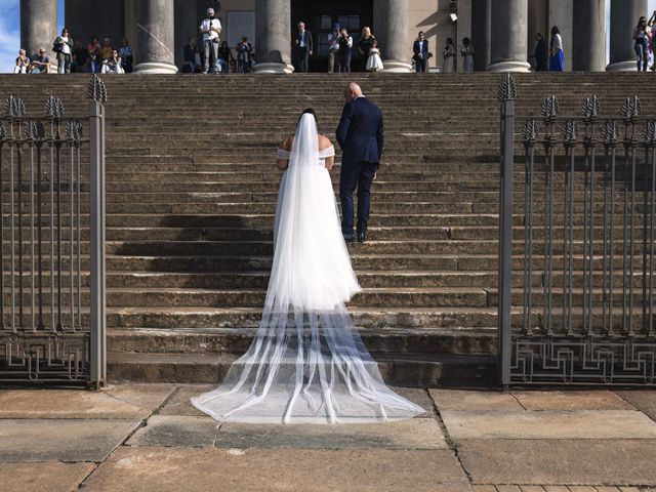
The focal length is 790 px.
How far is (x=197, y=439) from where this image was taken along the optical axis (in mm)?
4234

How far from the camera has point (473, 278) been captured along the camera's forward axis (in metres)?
7.27

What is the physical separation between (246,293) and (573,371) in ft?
9.31

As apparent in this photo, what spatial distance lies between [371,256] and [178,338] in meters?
2.36

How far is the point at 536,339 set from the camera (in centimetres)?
559

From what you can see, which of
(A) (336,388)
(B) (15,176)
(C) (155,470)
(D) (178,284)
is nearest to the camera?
(C) (155,470)

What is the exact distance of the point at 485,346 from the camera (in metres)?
6.05

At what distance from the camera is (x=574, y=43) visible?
2547 cm

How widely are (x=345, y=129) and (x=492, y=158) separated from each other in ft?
10.7

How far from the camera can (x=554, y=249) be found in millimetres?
7793

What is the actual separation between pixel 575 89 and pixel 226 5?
19292 millimetres

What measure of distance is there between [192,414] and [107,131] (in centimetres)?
848

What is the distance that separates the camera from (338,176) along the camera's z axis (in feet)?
33.4

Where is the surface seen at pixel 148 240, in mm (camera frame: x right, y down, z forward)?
(-1883, -59, 8219)

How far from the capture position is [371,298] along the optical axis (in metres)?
6.87

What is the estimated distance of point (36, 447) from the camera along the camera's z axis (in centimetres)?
406

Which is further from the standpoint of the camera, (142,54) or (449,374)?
(142,54)

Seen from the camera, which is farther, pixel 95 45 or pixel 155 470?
pixel 95 45

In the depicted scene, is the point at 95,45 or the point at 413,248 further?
the point at 95,45

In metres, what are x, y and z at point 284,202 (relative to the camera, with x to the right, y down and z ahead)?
(-0.38, -0.38, 6.79)

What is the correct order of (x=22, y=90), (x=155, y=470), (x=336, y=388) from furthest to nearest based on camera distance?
(x=22, y=90), (x=336, y=388), (x=155, y=470)

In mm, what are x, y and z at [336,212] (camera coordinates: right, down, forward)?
(77, -294, 6930)

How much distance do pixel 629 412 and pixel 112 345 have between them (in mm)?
3754
